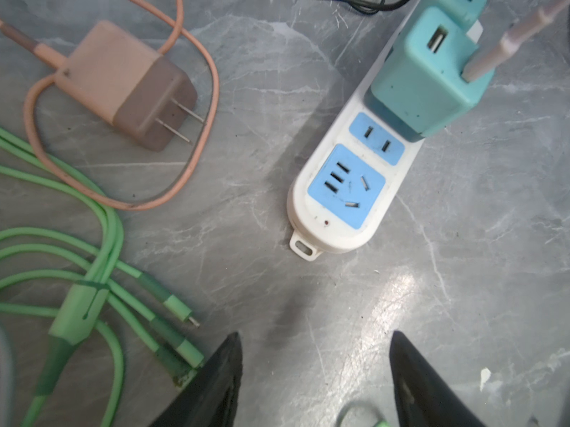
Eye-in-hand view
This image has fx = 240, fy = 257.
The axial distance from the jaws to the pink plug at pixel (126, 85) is 0.067 meters.
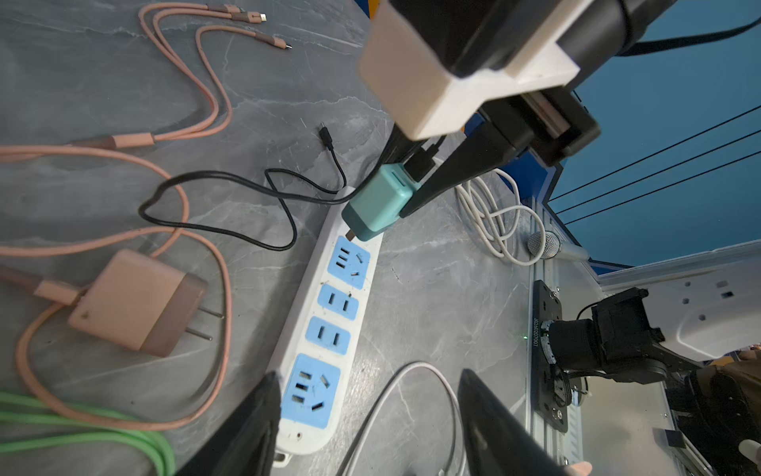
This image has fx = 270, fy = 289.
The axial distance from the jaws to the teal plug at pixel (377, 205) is 0.095 meters.
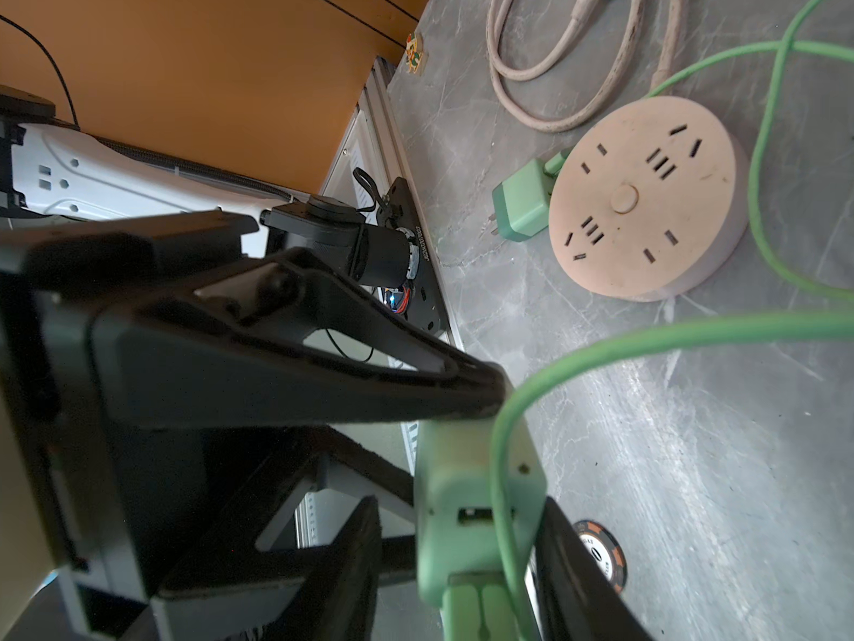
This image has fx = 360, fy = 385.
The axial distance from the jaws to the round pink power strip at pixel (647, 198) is 0.131 meters.
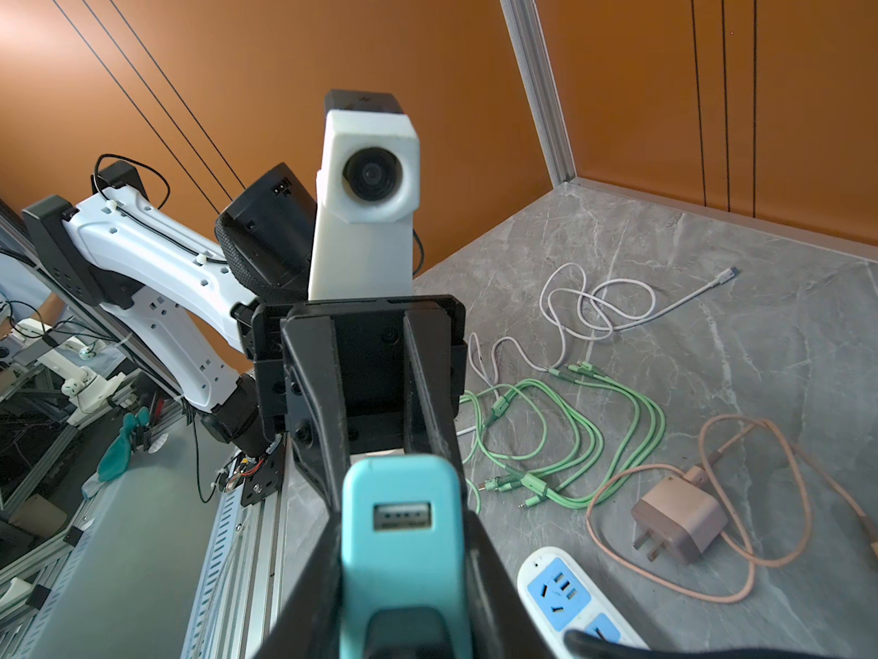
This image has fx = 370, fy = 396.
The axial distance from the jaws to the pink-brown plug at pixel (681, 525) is 0.115 meters.
